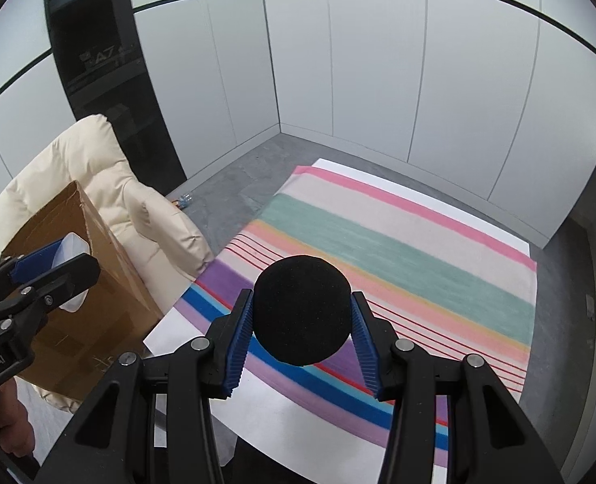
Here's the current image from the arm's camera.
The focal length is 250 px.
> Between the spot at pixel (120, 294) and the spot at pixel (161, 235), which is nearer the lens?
The spot at pixel (120, 294) is in front.
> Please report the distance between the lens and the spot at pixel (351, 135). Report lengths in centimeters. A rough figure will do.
128 cm from the camera.
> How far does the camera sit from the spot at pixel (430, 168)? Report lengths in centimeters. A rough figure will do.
I'd estimate 109 cm.
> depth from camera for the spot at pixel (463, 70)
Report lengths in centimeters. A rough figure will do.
Close to 65 cm.
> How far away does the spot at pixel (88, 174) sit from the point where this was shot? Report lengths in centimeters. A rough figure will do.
46 cm.
